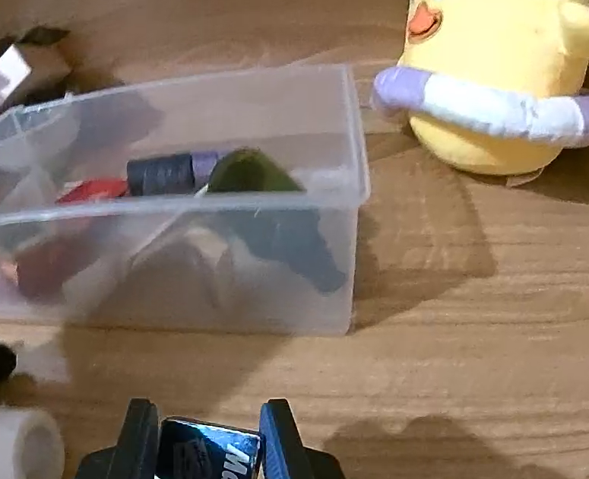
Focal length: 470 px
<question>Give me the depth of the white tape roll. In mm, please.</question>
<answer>124 mm.</answer>
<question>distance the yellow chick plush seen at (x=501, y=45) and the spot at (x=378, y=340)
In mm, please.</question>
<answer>170 mm.</answer>
